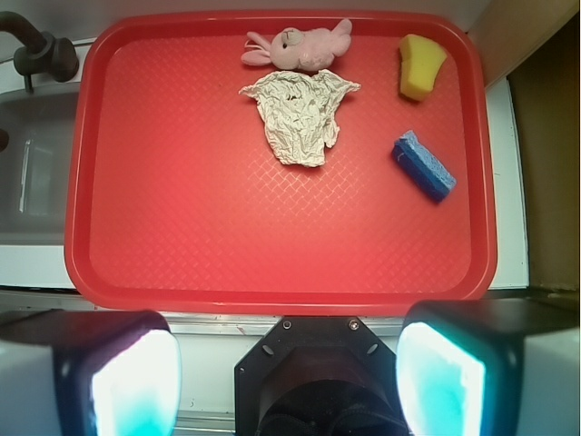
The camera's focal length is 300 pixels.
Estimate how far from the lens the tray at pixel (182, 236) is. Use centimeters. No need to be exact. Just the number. 29
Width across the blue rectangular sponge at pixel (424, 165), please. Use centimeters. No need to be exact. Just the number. 3
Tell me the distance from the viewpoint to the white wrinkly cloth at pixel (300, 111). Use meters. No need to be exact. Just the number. 0.29
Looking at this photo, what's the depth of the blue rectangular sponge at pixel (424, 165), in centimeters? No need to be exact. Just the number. 28
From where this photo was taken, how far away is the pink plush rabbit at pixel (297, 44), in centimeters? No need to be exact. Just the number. 29
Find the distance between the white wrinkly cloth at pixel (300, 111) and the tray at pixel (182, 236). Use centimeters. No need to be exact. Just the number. 17
